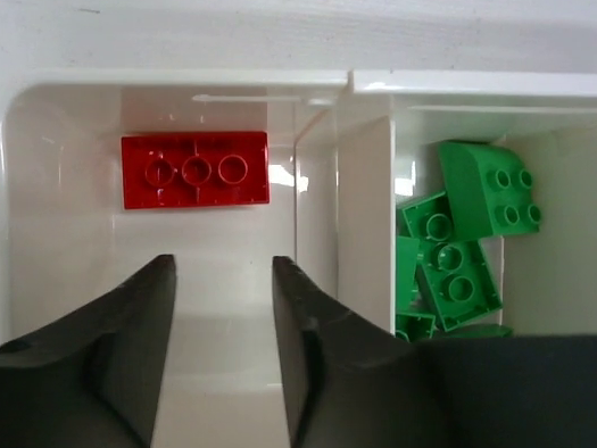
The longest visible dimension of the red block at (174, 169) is 6.3 cm.
